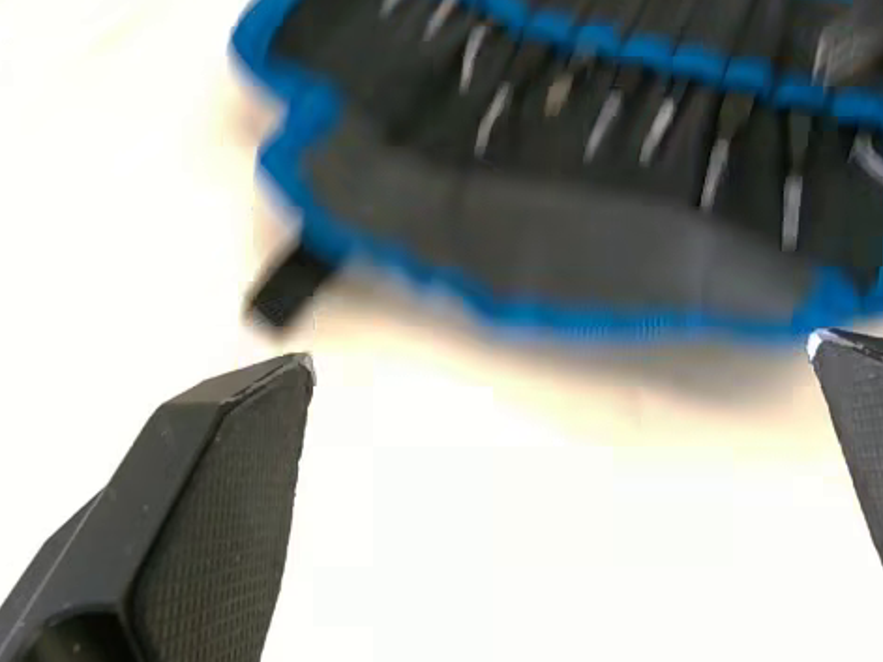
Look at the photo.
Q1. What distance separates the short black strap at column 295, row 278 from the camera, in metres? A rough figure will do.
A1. About 0.21 m.

